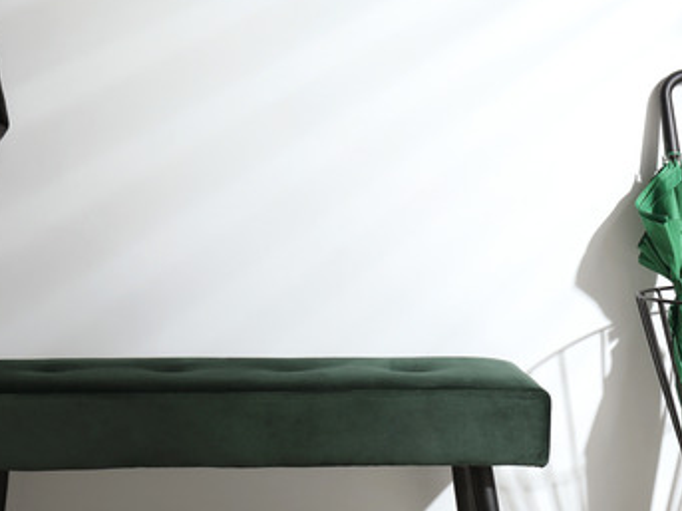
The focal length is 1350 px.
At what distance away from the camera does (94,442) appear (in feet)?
7.46

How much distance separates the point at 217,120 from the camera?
8.68 ft

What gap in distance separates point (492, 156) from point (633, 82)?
312 millimetres

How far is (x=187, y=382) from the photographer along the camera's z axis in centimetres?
231

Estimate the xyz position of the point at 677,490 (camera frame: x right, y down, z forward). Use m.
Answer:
(0.67, 0.47, 2.74)

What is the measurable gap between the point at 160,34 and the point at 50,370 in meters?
0.69

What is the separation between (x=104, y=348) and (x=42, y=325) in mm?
131

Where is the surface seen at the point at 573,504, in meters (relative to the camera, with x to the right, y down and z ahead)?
(0.46, 0.50, 2.74)

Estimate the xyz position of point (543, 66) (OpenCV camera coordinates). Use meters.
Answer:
(0.40, -0.37, 2.68)

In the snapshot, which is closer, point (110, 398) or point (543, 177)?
point (110, 398)

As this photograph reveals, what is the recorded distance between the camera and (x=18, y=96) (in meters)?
2.60

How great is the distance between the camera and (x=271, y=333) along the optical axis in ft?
8.77

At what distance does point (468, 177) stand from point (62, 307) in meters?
0.84

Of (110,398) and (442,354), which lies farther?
(442,354)

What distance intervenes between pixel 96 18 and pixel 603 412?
1.27 metres

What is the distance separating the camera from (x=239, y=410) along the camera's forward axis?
230 cm

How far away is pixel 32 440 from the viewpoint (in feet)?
7.43

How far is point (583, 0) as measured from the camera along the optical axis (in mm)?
2682

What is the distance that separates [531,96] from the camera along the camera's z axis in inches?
106

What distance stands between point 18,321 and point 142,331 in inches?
9.7

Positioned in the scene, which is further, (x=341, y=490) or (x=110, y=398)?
(x=341, y=490)
